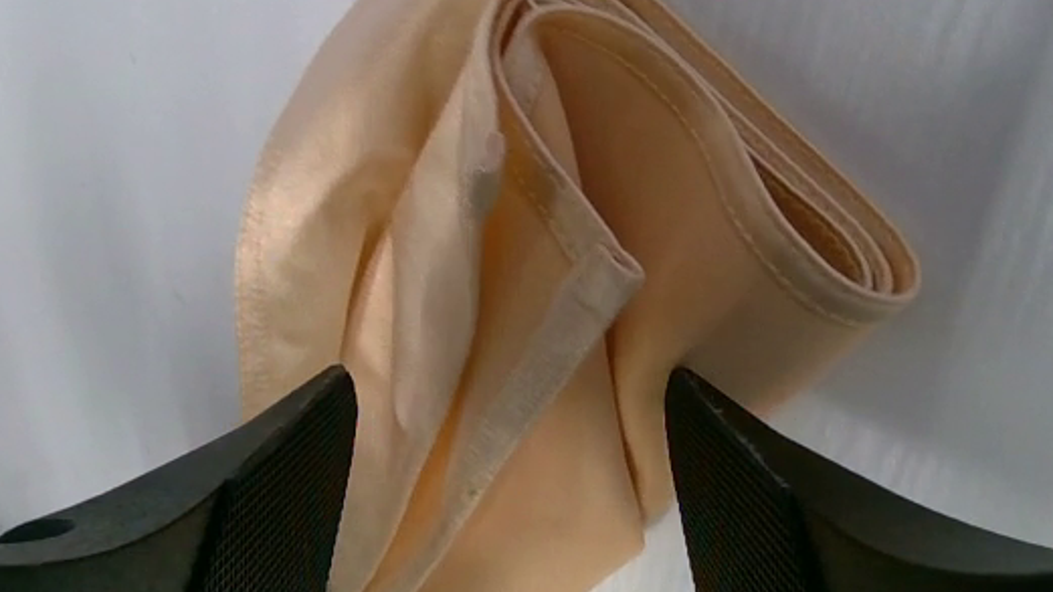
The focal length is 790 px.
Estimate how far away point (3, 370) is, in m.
0.37
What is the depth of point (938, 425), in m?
0.14
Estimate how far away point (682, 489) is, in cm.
13.4
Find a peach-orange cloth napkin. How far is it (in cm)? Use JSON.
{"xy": [524, 203], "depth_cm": 13.6}
